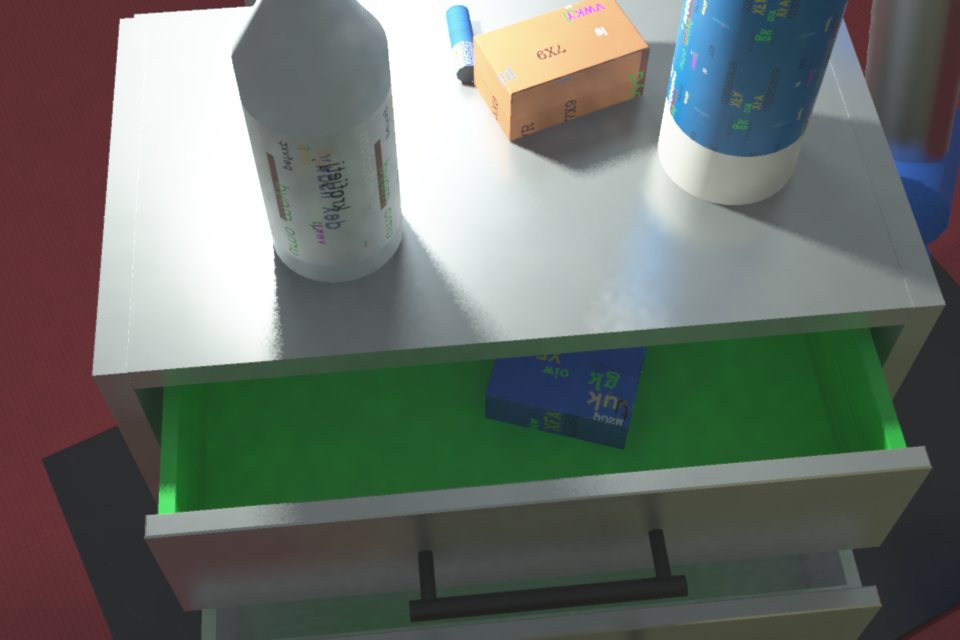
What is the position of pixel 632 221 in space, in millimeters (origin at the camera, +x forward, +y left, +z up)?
(681, -82, 53)

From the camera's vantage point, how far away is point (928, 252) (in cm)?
123.7

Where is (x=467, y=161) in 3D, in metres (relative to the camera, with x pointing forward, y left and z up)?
(0.703, 0.007, 0.088)

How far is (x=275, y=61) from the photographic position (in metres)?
0.54

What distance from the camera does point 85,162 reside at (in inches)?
91.68

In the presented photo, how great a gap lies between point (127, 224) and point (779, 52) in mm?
346

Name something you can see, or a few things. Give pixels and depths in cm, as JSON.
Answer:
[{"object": "battery", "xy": [461, 41], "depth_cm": 73.3}]

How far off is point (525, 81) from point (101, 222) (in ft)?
5.64

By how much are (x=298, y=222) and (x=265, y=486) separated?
0.18 metres

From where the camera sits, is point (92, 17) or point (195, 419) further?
point (92, 17)

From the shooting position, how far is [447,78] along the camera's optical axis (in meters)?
0.74

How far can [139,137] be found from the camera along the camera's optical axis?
712 millimetres

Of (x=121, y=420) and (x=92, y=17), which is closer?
(x=121, y=420)

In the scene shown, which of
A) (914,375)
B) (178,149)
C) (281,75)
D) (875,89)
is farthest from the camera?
(914,375)

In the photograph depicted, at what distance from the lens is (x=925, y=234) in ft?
3.65

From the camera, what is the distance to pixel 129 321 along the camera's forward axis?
645 mm

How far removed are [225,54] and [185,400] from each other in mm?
209

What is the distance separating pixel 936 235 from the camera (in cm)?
111.0
